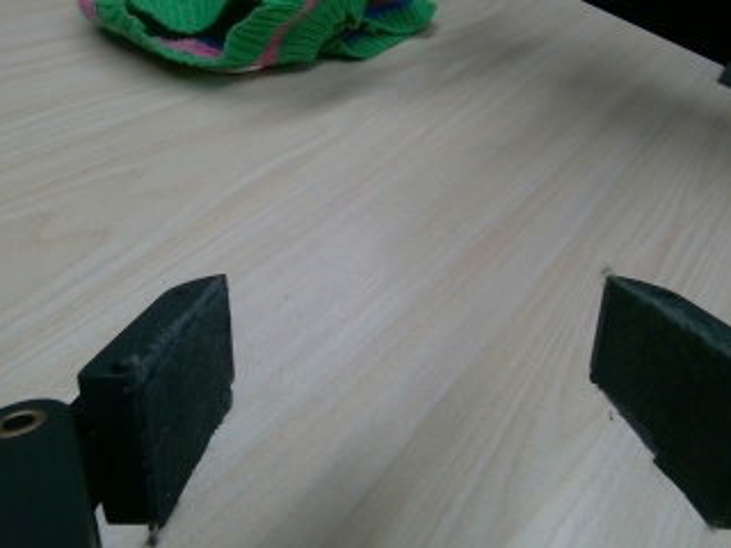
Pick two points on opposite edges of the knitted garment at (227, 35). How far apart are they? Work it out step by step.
Physical size ≈ 17.4 cm
Edges: (122, 35), (410, 35)
Size in the image = 410 - 122 = 288 px
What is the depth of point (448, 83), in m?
0.301
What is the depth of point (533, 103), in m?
0.303
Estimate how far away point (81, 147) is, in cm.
20.9
